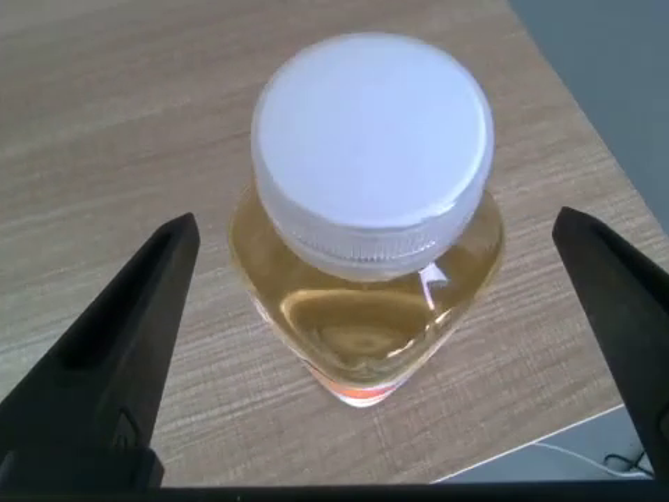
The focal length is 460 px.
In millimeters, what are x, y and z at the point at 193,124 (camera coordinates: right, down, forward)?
(-95, -85, 304)

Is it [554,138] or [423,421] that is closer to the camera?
[423,421]

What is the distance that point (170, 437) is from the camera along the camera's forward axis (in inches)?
8.98

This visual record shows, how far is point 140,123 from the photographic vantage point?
0.30m

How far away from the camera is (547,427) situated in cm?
22.8

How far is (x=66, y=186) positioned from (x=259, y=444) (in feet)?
0.66

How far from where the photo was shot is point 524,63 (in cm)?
32.0

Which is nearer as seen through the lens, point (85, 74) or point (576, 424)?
point (576, 424)

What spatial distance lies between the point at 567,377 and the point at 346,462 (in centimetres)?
12.4

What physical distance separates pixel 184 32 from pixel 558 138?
0.28 meters

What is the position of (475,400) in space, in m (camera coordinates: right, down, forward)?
(0.073, 0.077, 0.234)

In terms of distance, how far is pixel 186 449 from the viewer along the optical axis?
22.6cm

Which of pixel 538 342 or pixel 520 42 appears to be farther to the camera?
pixel 520 42

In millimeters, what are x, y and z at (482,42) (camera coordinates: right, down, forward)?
(109, -153, 329)

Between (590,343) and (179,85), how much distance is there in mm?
307

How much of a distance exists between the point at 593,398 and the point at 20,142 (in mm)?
380

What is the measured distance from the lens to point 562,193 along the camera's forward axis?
28.0cm

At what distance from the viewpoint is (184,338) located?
24.8 cm

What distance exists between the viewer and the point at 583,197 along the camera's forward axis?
0.915 feet

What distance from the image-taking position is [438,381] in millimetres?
238

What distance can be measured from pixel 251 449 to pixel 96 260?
5.58 inches
